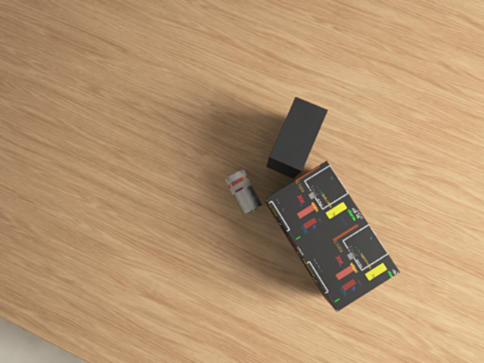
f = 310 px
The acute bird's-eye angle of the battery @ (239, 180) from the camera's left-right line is 62 degrees.
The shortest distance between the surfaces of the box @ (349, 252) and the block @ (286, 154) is 0.2 inches.
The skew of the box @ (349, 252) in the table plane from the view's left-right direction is 59 degrees.
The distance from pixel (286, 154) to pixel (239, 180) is 3.5 inches.
